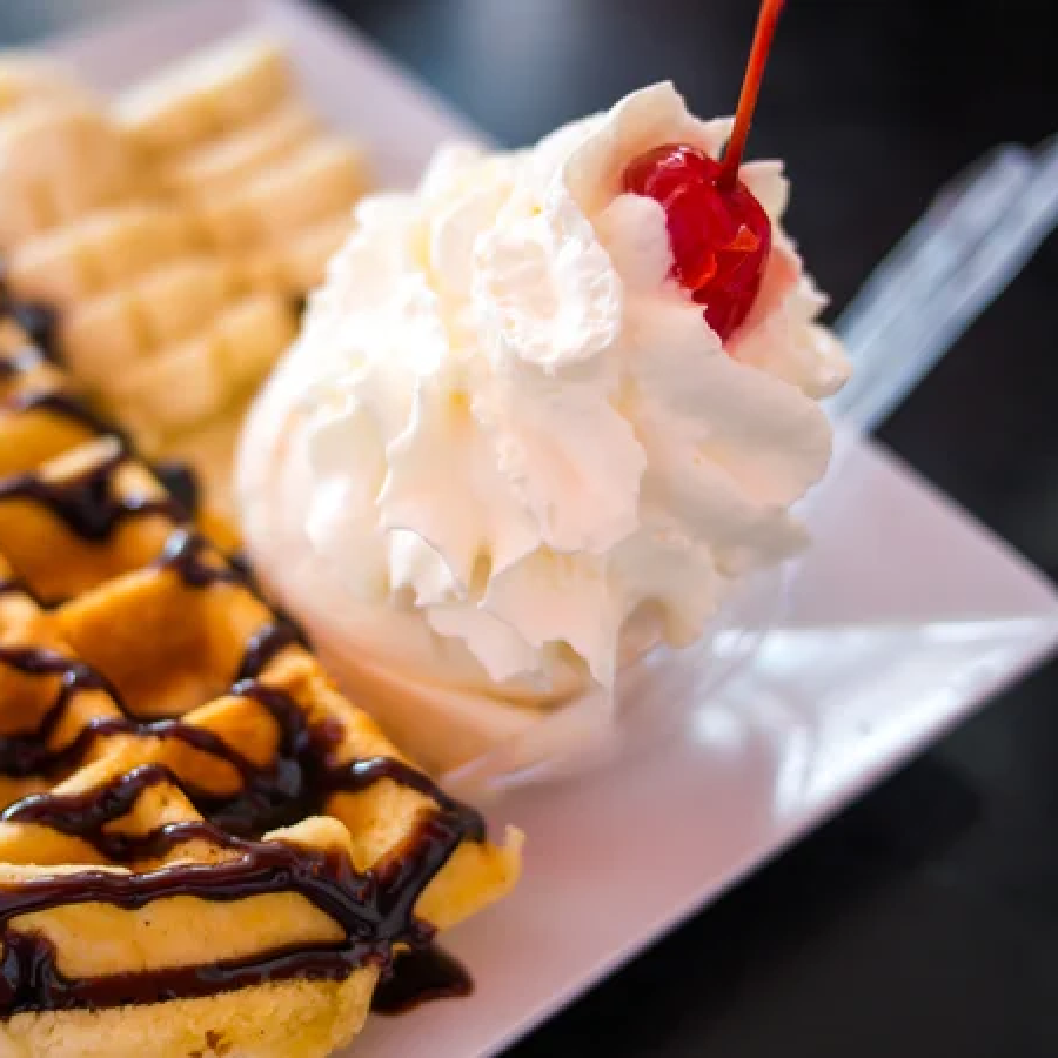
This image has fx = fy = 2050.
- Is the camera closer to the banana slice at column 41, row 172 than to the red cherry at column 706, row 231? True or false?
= false
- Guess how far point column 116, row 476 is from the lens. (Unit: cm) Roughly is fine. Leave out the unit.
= 29
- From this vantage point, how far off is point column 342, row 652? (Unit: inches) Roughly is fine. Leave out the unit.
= 11
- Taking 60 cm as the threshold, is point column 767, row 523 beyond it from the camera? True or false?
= false
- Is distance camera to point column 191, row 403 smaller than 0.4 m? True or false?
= true
